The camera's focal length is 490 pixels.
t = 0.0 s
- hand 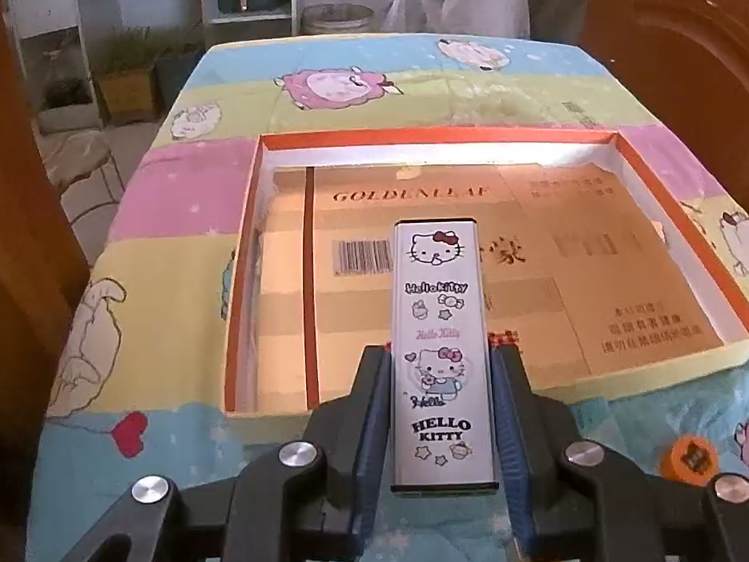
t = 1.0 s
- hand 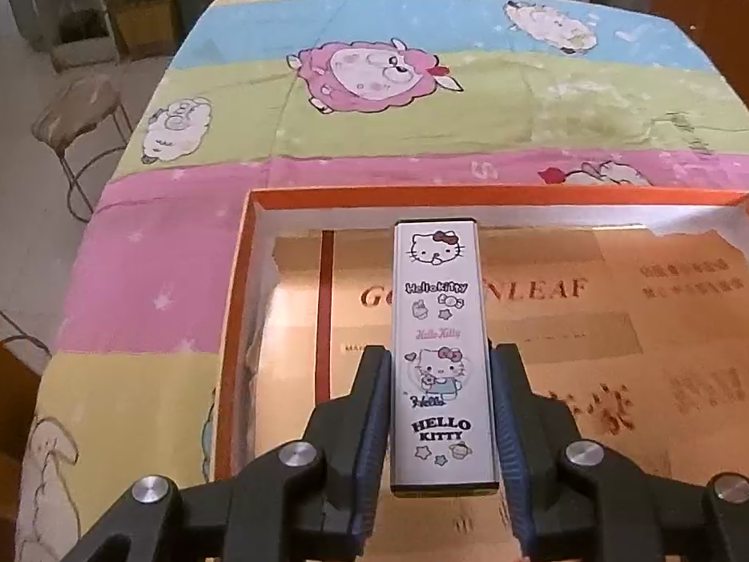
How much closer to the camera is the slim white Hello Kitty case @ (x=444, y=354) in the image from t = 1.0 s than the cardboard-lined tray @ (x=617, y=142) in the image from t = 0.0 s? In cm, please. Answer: 29.0 centimetres
